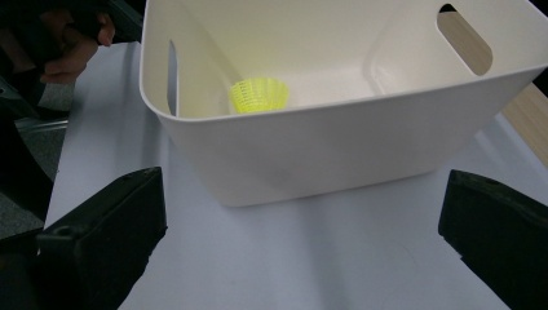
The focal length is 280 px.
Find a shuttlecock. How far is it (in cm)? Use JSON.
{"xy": [259, 94], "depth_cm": 32.9}
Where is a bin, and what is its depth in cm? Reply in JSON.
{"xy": [336, 149], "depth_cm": 19.2}
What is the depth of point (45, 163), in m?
1.085
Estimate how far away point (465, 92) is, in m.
0.159
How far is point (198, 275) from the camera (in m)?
0.242
